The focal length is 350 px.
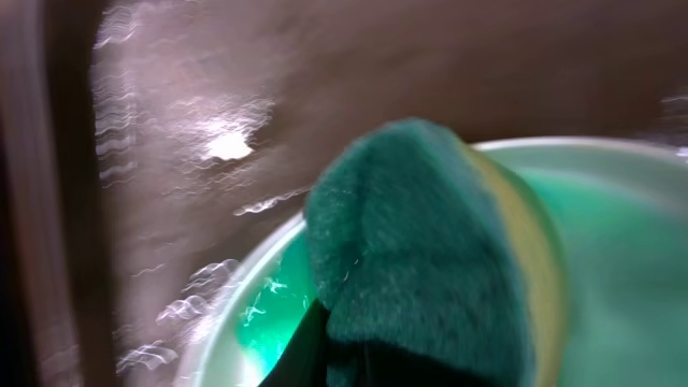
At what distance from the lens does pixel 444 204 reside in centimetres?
7.2

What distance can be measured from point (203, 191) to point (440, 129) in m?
0.071

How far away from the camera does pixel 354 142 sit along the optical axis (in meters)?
0.098

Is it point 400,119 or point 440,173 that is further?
point 400,119

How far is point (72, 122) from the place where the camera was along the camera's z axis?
0.349 feet

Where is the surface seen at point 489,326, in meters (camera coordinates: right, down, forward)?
(0.030, 0.027, 0.072)

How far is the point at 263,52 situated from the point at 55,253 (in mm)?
98

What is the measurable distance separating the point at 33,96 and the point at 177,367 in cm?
9.8

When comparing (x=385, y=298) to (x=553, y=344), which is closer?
(x=385, y=298)

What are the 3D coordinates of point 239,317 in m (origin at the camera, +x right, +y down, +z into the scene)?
(-0.034, 0.039, 0.111)

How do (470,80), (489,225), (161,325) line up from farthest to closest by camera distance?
(161,325) > (470,80) > (489,225)

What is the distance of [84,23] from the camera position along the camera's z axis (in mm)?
100

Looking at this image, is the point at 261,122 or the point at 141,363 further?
the point at 141,363

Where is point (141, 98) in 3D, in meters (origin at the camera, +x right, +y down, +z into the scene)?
(-0.060, -0.029, 0.103)

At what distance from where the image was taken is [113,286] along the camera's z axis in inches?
4.52

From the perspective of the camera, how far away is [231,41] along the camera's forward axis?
0.318 ft

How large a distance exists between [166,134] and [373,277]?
0.076 meters

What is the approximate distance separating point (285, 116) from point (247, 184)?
23 millimetres

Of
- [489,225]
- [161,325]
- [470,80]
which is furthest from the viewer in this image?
[161,325]

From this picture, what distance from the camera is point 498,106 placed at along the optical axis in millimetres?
92

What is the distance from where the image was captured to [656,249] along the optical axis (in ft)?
0.286

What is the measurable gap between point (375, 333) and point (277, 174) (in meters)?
0.053

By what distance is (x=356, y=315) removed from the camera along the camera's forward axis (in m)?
0.074
